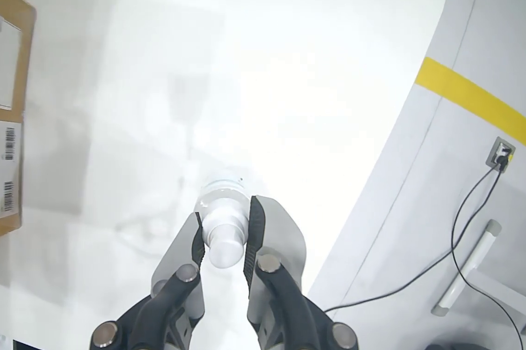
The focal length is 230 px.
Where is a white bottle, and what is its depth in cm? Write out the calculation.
Pixel: (223, 202)
Opposite edges: (202, 225), (248, 213)
Span in the image = √((248 − 202)² + (225 − 213)²) = 48 px
Physical span ≈ 2.4 cm
Depth = focal length × physical span ÷ span in the image = 230 × 2.4 ÷ 48 = 11.5 cm
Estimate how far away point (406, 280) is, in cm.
96.5
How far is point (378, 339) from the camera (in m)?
1.032
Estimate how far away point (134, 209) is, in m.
0.245
